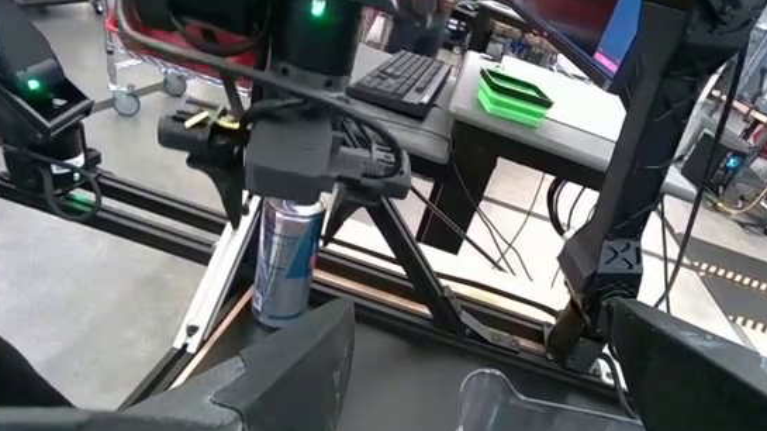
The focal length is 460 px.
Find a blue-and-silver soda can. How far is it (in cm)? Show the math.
Location: (284, 262)
Edges: (258, 258), (314, 265)
Apparent size = √((314 - 258)² + (265 - 258)²) = 56 px
True size ≈ 4.9 cm
Distance = focal length · true size / apparent size = 460 · 4.9 / 56 = 40.2 cm
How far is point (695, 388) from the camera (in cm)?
7.7
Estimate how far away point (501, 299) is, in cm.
57.7
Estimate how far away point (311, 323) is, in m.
0.090
